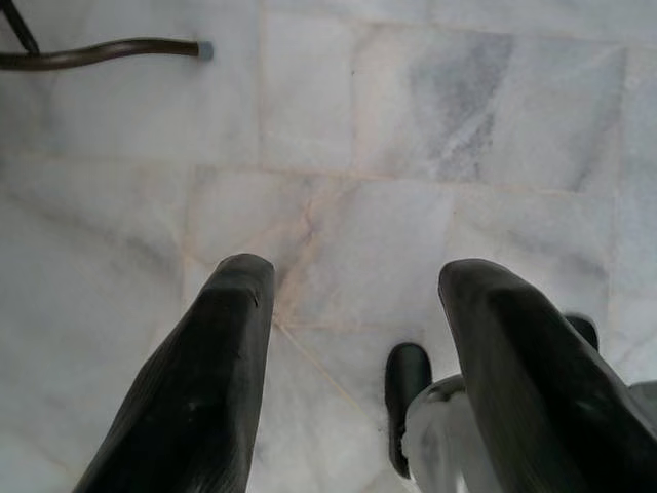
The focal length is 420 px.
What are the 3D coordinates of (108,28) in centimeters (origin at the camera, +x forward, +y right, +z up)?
(70.3, -38.5, 37.0)

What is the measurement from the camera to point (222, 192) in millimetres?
655

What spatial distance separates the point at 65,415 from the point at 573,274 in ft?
2.653

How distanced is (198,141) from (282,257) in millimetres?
228

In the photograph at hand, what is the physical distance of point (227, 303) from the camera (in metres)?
0.070

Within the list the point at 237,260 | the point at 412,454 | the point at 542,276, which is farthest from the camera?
the point at 542,276

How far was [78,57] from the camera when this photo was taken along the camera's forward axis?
1.870ft

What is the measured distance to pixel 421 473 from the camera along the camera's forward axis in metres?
0.312

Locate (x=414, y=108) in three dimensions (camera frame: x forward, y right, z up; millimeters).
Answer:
(659, 124, 218)

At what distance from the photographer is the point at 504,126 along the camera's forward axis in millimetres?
656

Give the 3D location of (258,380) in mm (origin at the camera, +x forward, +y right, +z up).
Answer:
(78, -14, -25)

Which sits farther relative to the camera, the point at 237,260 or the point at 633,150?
the point at 633,150

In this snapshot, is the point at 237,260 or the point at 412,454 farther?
the point at 412,454

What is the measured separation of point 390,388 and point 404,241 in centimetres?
21.7

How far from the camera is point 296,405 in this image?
630mm

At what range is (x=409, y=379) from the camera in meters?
0.584

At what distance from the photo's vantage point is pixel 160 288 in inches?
25.56

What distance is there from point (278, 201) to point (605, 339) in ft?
1.777

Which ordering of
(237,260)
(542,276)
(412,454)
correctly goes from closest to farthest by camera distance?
(237,260), (412,454), (542,276)

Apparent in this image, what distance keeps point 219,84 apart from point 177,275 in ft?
1.016

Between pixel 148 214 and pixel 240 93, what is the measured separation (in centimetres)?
24.0

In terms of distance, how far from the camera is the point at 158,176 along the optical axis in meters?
0.661
